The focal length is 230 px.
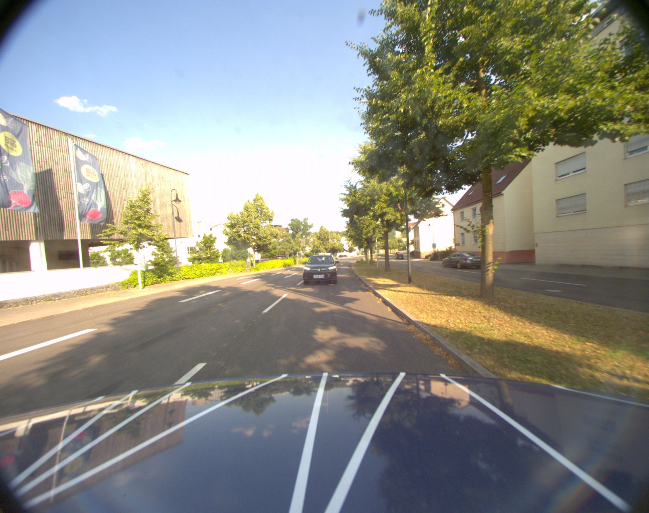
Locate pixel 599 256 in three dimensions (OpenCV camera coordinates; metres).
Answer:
(17.00, -0.19, 14.17)

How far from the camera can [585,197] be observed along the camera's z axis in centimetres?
1482

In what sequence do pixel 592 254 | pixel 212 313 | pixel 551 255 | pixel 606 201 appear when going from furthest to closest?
pixel 551 255 → pixel 592 254 → pixel 606 201 → pixel 212 313

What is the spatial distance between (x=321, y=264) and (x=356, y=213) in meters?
5.73

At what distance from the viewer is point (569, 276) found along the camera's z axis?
42.4 ft

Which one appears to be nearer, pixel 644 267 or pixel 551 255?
pixel 644 267

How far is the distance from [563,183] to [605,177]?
2504mm

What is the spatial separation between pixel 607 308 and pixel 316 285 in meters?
10.3

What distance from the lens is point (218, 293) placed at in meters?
10.9

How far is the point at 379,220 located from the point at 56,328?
14023 mm

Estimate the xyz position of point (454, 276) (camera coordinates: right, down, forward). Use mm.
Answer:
(8442, 1145, 14960)

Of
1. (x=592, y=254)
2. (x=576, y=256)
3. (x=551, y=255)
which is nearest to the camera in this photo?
(x=592, y=254)

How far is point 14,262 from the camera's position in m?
14.5

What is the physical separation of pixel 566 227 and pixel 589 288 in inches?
396

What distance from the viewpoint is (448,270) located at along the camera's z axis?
63.6 feet

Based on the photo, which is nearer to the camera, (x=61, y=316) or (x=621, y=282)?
(x=61, y=316)

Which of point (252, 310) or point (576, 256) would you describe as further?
point (576, 256)

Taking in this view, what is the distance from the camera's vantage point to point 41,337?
5.38 metres

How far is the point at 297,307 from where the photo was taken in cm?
735

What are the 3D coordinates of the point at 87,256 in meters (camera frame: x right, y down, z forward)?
(-18.64, -0.20, 17.82)

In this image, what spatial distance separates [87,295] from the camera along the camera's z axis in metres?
10.9

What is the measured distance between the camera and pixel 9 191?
9093 mm

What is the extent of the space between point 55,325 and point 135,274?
834 cm
